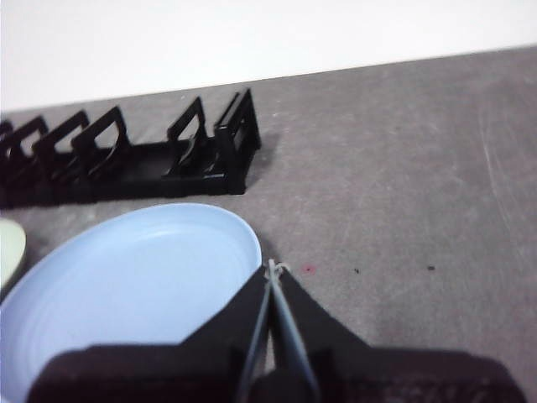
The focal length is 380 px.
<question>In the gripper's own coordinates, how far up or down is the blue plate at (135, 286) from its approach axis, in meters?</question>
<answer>Down: 0.109 m.</answer>
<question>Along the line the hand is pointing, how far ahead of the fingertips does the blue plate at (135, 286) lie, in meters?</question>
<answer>0.153 m.</answer>
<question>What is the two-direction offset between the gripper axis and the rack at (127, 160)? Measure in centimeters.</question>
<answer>Left: 19.9 cm / down: 6.3 cm.</answer>
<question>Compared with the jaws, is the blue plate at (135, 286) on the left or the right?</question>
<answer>Left.</answer>
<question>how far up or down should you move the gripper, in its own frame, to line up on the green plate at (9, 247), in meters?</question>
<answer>Down: 0.105 m.</answer>
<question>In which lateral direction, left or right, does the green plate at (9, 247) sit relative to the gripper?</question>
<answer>Left.</answer>
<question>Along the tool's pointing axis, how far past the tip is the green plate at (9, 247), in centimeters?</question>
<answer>21.6 cm.</answer>
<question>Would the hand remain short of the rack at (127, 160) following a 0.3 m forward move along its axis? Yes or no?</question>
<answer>Yes.</answer>
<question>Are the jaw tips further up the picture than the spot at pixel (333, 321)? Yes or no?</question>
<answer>Yes.</answer>
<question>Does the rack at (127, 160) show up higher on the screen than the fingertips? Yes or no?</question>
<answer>Yes.</answer>
